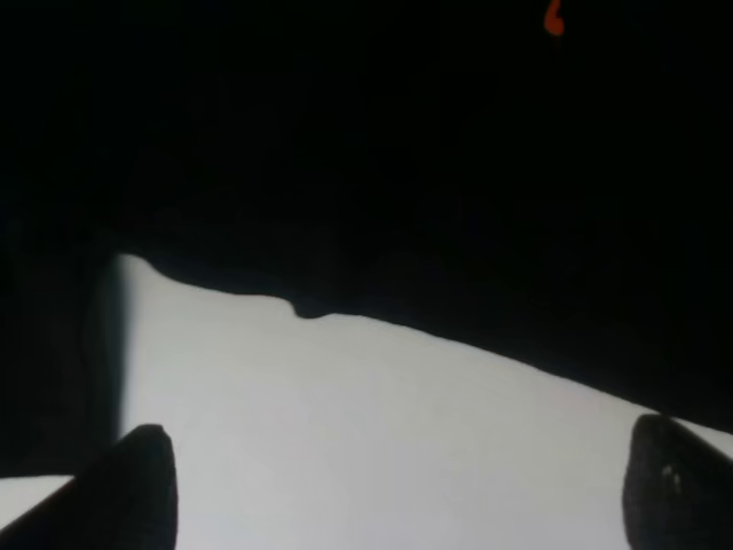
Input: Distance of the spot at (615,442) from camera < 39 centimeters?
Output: Yes.
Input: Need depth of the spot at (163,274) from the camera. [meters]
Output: 0.208 meters.
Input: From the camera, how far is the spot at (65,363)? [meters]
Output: 0.215 meters.
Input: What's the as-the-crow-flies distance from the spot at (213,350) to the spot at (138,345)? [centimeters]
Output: 2.3 centimeters.
